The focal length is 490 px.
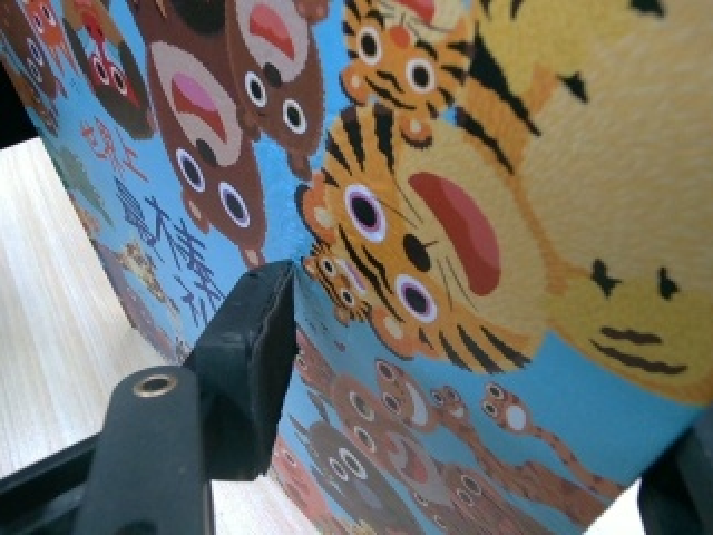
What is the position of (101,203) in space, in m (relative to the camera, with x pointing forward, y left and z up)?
(0.225, 0.118, 0.029)

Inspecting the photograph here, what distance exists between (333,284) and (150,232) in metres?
0.126

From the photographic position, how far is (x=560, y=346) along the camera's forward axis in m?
0.062

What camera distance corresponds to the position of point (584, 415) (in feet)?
0.214

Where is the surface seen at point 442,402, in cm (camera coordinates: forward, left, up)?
(8.9, -1.6, -2.5)

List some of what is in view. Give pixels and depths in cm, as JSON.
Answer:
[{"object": "tiger-printed cover", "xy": [515, 168], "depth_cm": 5.5}]

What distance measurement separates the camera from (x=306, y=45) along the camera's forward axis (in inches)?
2.76

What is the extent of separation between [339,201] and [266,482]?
0.706 feet

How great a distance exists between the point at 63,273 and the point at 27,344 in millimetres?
63

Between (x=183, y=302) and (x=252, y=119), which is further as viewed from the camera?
(x=183, y=302)

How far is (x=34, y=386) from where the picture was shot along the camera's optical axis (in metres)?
0.298

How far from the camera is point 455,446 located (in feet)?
0.304

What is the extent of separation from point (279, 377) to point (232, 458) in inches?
0.66

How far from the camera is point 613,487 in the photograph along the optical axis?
0.223 ft

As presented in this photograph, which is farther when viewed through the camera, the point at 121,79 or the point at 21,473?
the point at 121,79

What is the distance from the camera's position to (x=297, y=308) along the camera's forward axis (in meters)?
0.119

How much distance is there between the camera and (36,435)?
0.275 m

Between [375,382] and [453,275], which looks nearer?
[453,275]
